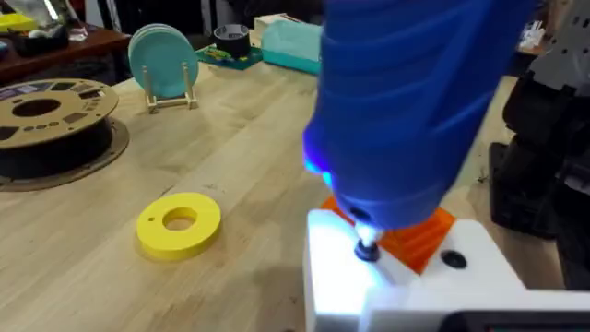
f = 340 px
measured distance the surface at x=263, y=229 to the surface at x=460, y=211: 24.9 centimetres
the surface at x=187, y=46 depth from viewpoint: 60.1 centimetres
the surface at x=119, y=76 z distance from camera: 251.5 centimetres
depth reading for the surface at x=460, y=211: 42.3 centimetres
